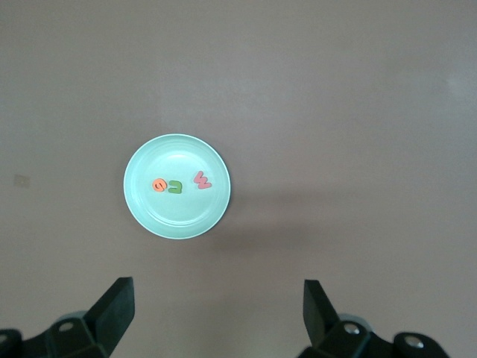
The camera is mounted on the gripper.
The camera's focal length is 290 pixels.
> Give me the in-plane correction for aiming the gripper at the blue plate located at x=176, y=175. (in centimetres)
left 10.8cm; up 2.3cm
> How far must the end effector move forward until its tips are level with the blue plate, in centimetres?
about 39.3cm
